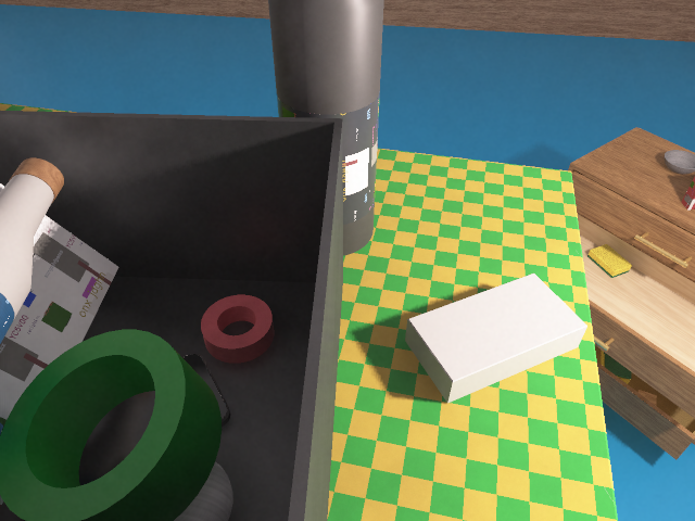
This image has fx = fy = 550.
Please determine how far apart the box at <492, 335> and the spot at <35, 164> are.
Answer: I'd say 358 millimetres.
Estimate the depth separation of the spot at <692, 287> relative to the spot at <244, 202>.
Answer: Roughly 844 millimetres.
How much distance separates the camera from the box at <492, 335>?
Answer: About 438 millimetres from the camera.
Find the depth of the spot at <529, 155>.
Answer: The spot at <529, 155> sits about 2404 millimetres away.
